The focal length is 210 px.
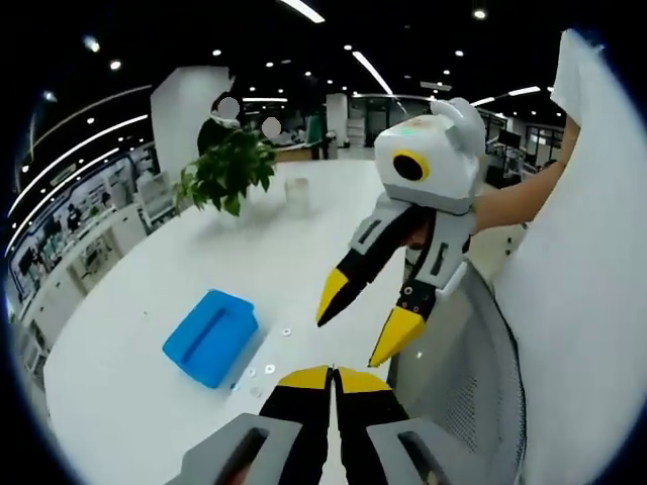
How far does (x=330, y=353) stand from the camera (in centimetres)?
32.3

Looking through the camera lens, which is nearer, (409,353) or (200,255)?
(409,353)

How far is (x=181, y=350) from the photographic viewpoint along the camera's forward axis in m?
0.29

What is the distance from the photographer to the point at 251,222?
72.0cm

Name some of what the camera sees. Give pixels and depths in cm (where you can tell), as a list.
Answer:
- table [132,293]
- plant [227,170]: 52.8 cm
- blue container [210,336]: 34.2 cm

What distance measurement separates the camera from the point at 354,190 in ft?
3.01

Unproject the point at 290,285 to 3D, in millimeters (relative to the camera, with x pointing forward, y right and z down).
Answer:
(455, -97, 52)

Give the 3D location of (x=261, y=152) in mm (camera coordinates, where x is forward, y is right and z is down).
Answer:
(610, -245, -362)

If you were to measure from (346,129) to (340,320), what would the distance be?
606.4 cm

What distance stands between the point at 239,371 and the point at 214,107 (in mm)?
1754

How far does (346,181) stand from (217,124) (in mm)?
1125

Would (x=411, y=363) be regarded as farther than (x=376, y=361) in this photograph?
Yes

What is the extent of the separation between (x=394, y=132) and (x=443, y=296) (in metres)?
0.11

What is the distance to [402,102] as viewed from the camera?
445.3 centimetres

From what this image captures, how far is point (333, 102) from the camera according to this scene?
4704 mm

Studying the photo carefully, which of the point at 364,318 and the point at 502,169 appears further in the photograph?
the point at 502,169

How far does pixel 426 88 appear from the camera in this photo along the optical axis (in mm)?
4021

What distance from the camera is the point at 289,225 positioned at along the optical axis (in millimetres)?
677
